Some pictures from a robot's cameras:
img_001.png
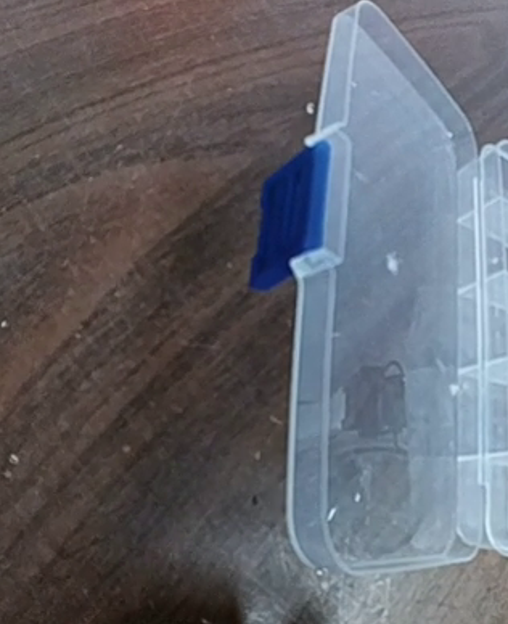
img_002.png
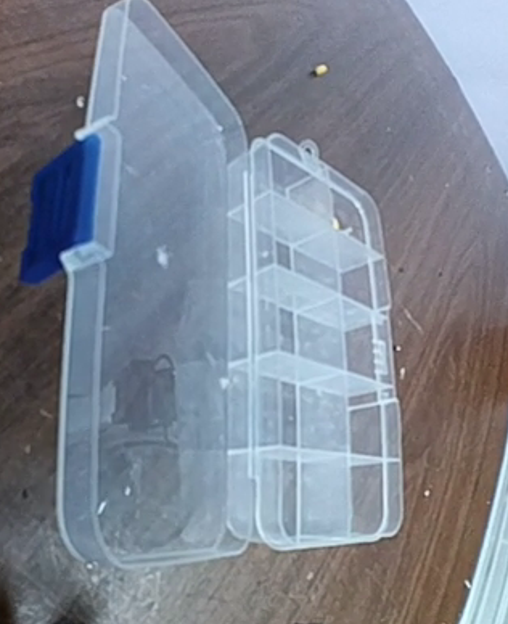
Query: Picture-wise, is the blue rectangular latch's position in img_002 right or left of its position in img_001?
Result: Left.
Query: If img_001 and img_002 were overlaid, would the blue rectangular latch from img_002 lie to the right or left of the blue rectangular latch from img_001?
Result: Left.
